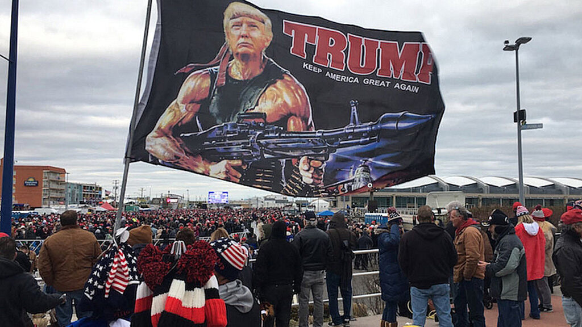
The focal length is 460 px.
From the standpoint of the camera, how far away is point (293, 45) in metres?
5.69

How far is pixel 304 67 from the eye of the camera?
5746 mm

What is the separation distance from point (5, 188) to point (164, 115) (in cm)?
254

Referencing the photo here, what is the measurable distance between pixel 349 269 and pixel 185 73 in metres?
3.87

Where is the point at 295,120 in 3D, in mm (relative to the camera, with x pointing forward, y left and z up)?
(5602, -52, 519)

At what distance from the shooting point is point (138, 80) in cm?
441

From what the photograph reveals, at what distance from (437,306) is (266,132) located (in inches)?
113

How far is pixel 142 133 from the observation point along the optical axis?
466cm

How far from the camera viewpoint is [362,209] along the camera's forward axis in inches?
1821

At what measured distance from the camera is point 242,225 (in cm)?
2636

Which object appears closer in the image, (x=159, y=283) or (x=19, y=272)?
(x=159, y=283)

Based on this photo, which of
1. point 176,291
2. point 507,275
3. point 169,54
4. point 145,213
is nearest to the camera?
point 176,291

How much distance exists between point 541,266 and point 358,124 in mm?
4138

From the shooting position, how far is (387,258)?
6.63 meters

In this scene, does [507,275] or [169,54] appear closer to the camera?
[169,54]

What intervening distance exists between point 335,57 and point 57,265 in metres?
4.12

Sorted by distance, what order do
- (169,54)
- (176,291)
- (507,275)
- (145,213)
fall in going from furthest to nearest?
(145,213) → (507,275) → (169,54) → (176,291)

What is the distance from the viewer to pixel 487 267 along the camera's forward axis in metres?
5.71

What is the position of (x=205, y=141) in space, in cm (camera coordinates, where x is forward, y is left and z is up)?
(503, 93, 24)

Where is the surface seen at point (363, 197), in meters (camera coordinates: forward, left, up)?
(62.75, -9.81, -4.58)

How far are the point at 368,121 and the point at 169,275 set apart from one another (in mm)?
3815

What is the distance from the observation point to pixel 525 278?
5.72m

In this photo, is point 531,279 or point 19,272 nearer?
point 19,272
